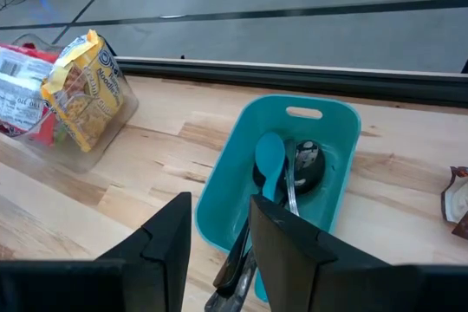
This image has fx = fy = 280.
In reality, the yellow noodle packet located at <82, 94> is 10 centimeters wide.
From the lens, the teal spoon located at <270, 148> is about 29 centimeters away.
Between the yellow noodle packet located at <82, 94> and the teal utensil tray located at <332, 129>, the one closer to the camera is the teal utensil tray.
